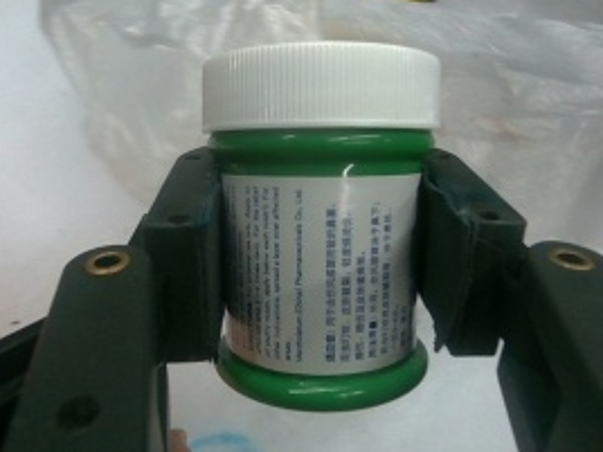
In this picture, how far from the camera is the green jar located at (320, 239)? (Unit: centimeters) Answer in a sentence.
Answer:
I'd say 8.9 cm.
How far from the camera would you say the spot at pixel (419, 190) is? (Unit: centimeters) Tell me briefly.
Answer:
Estimated at 9.8 cm.
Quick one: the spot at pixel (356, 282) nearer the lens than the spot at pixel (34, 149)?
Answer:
Yes
